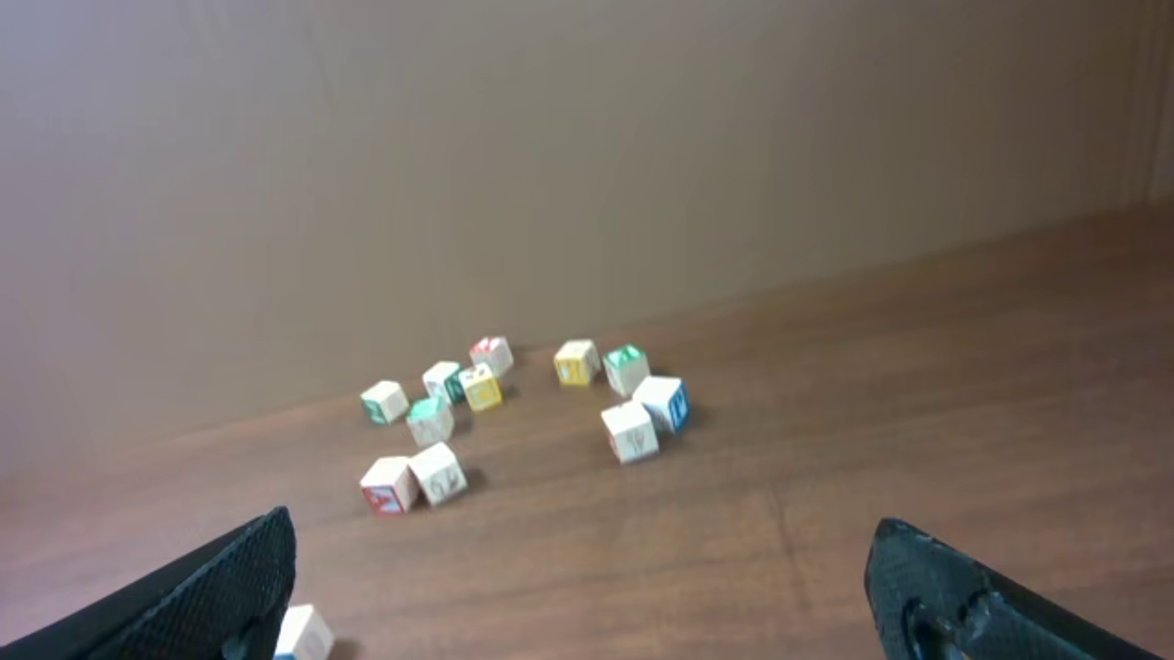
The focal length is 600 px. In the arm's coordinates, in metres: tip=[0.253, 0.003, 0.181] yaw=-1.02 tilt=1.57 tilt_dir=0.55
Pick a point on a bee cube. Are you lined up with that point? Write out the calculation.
Bee cube: pixel (626, 418)
Spot straight below the gripper: below the image
Gap right in the image ≈ -0.013 m
Gap up in the image ≈ 0.293 m
Image right, in the arm's axes = (cos(yaw), sin(yaw)) = (cos(-1.02), sin(-1.02)) = (0.523, -0.852)
Image up, in the arm's axes = (-sin(yaw), cos(yaw)) = (0.852, 0.523)
Move = gap right × image right + gap up × image up = -0.013 × (0.523, -0.852) + 0.293 × (0.852, 0.523) = (0.243, 0.164) m
Target = tip + move = (0.253, 0.003) + (0.243, 0.164) = (0.496, 0.167) m
Length of the move = √(0.243² + 0.164²) = 0.293 m
Lined up (within 0.02 m)? 0.293 ≥ 0.02, so no
